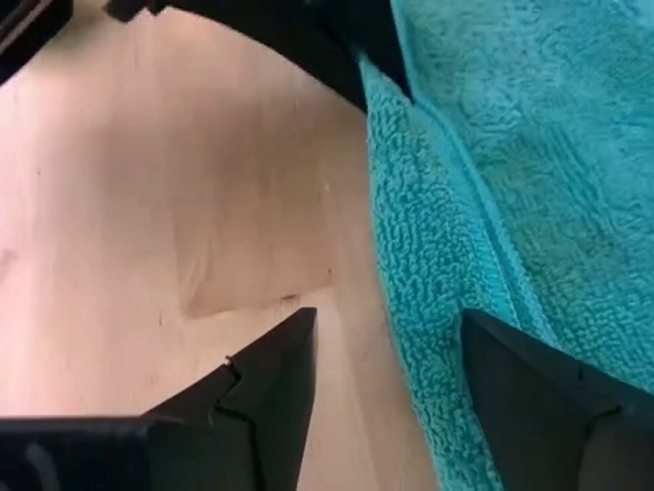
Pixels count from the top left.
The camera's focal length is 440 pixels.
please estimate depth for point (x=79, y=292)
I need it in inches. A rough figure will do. The camera is 5 inches from point (x=79, y=292).
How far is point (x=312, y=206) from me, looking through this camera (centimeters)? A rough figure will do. 13 centimeters.
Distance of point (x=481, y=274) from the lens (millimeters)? Around 112 millimeters.
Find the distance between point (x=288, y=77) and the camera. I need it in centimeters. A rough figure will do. Depth: 15 centimeters.
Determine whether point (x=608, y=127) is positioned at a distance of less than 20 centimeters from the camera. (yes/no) Yes.
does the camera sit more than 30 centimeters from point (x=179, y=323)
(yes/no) No.
